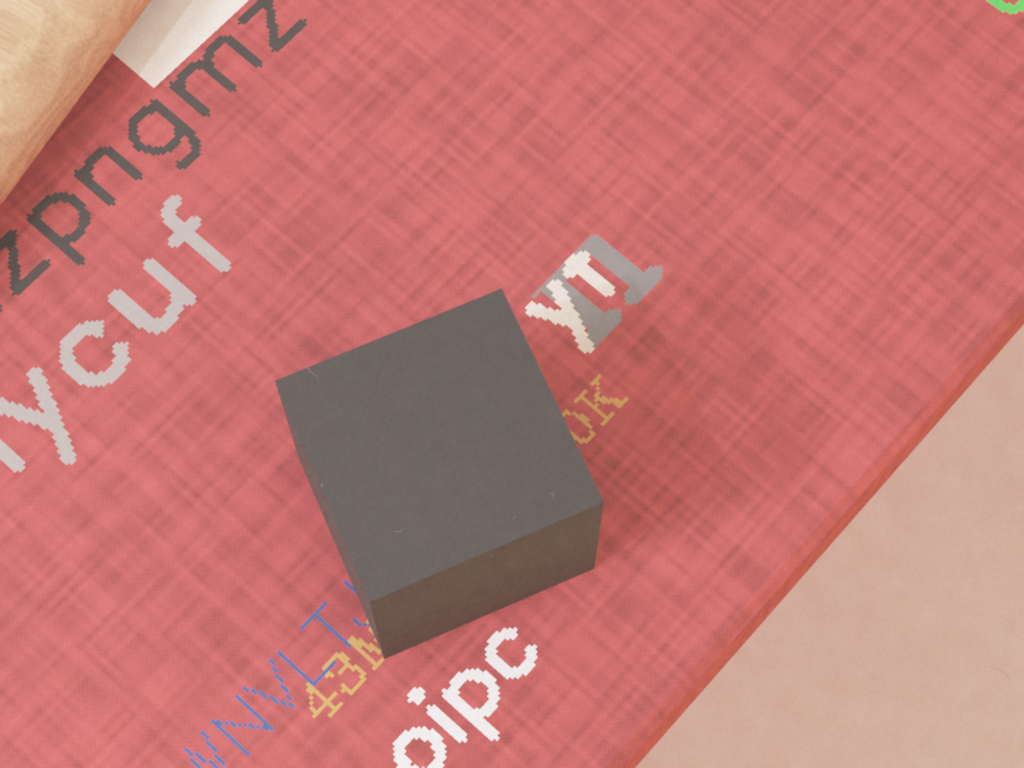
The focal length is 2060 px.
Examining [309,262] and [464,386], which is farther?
[309,262]

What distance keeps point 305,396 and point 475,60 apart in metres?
0.098

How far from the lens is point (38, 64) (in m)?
0.379

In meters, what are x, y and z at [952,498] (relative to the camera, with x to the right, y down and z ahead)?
(0.221, 0.057, 1.034)

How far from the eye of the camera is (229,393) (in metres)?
0.381

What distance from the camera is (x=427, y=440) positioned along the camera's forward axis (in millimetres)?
334

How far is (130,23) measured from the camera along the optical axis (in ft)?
1.299

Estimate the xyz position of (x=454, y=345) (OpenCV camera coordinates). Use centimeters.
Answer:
(-0.9, -0.6, 34.0)

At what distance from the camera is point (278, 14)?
16.08 inches

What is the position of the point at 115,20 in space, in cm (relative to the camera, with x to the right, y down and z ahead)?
(-7.5, -6.9, 38.9)

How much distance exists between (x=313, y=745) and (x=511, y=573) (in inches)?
1.87

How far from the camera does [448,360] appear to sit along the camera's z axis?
33.9 cm

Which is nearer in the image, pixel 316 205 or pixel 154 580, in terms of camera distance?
pixel 154 580

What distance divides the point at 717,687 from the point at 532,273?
25.25 inches

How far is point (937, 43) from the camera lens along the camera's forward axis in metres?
0.406

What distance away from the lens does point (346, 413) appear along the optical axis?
336 millimetres

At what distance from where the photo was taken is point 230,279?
38.9 centimetres

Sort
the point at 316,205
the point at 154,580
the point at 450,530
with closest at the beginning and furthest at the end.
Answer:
the point at 450,530
the point at 154,580
the point at 316,205

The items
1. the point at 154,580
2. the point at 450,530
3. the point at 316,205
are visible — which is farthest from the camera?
the point at 316,205

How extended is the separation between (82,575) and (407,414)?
74mm

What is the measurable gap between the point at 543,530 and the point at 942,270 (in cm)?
10.6

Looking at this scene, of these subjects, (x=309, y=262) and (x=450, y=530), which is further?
(x=309, y=262)

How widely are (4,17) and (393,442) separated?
4.56 inches
